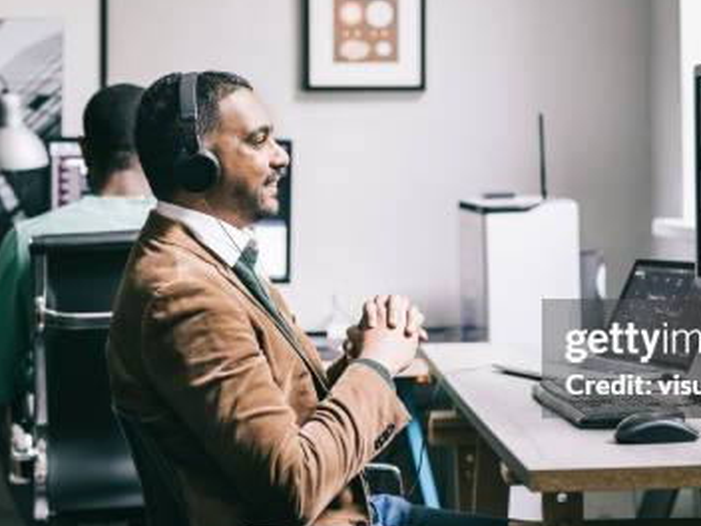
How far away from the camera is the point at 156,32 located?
379cm

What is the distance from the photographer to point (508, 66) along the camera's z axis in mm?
3782

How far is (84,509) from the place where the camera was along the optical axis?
8.74 feet

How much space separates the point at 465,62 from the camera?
12.4ft

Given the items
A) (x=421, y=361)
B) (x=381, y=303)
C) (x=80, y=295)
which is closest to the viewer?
(x=381, y=303)

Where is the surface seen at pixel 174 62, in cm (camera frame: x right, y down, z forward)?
(-49, -55, 379)

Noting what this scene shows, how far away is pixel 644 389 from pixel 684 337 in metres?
0.32

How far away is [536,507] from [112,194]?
138cm

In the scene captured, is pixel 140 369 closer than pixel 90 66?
Yes

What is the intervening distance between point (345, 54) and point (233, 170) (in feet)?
6.12

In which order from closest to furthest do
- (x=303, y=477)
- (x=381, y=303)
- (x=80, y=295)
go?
(x=303, y=477)
(x=381, y=303)
(x=80, y=295)

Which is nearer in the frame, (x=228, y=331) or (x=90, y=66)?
(x=228, y=331)

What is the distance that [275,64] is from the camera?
3788 mm

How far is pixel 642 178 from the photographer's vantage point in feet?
12.5

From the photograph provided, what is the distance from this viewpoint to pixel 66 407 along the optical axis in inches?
104

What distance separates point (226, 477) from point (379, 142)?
2116mm

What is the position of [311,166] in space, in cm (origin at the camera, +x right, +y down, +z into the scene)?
(-11, -27, 380)

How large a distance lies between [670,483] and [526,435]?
28 centimetres

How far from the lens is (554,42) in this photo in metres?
3.78

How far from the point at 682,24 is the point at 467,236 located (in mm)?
770

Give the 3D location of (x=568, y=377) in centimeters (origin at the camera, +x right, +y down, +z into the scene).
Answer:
(37, 19, 229)

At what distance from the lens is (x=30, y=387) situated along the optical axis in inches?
115

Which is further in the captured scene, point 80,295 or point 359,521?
point 80,295
